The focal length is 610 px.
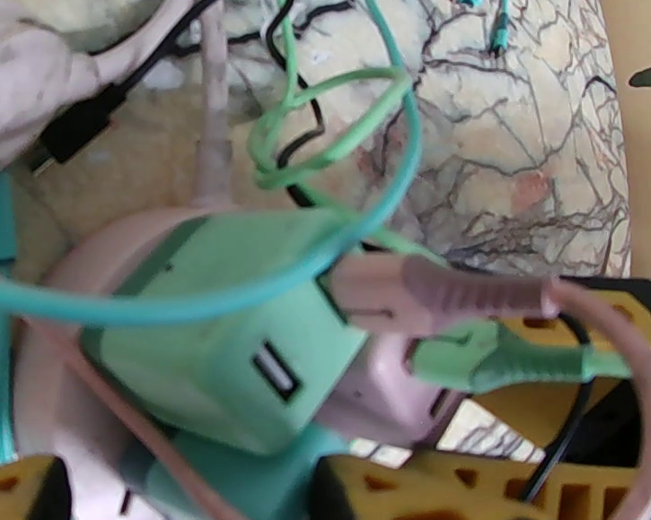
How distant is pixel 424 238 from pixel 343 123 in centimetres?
6.9

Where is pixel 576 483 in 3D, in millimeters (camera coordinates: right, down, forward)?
(56, 48, 111)

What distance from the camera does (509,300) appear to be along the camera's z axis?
0.079 meters

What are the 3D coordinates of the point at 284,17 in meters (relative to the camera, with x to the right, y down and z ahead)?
(-0.012, -0.081, 0.190)

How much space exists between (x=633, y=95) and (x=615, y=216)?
0.178 metres

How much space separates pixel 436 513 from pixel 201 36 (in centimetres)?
14.5

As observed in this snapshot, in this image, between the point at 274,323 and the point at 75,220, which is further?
the point at 75,220

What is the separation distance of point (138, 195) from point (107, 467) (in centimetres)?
7.4

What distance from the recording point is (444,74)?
27.5 cm

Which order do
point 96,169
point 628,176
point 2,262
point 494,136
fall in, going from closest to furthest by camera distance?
point 2,262 < point 96,169 < point 494,136 < point 628,176

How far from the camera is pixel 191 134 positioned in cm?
16.8

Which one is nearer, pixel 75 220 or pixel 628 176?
pixel 75 220

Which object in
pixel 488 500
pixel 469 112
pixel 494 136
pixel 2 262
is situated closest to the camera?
pixel 488 500

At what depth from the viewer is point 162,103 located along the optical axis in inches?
6.33

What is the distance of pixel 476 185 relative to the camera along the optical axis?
297mm

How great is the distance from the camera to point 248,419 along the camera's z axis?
3.56 inches

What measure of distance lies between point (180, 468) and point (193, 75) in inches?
4.69

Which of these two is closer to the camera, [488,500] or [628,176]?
[488,500]

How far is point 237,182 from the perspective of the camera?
182mm

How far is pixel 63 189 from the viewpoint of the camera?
0.140 meters

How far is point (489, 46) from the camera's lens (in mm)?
315

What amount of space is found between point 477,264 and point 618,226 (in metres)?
0.326

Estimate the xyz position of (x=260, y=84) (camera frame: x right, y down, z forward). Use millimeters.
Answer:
(-20, -56, 188)
